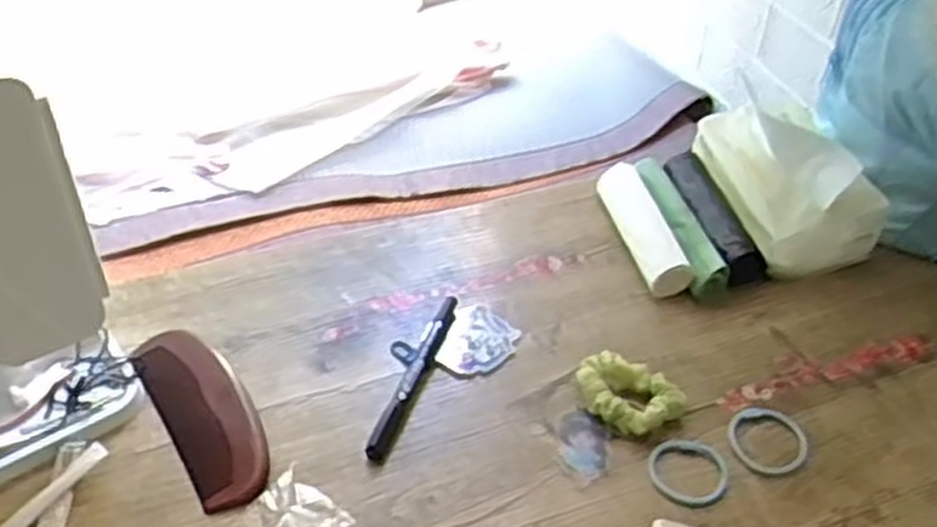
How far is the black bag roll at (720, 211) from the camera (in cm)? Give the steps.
Edges: (680, 153), (752, 283)
Physical size across the view ≈ 11.7 cm
Size in the image = √((752 - 680)² + (283 - 153)²) = 149 px
Focal length ≈ 930 px
Depth = focal length × physical size / size in the image = 930 × 11.7 / 149 = 73.0 cm
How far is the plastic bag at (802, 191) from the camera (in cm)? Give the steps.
Edges: (745, 105), (846, 266)
Physical size across the view ≈ 14.8 cm
Size in the image = √((846 - 745)² + (266 - 105)²) = 190 px
Depth = focal length × physical size / size in the image = 930 × 14.8 / 190 = 72.4 cm
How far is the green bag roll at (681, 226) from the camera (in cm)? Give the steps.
Edges: (651, 158), (714, 294)
Physical size across the view ≈ 11.8 cm
Size in the image = √((714 - 651)² + (294 - 158)²) = 150 px
Depth = focal length × physical size / size in the image = 930 × 11.8 / 150 = 73.2 cm
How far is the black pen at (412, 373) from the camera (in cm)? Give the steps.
Edges: (448, 295), (368, 460)
Physical size across the view ≈ 12.2 cm
Size in the image = √((448 - 368)² + (460 - 295)²) = 183 px
Depth = focal length × physical size / size in the image = 930 × 12.2 / 183 = 62.0 cm
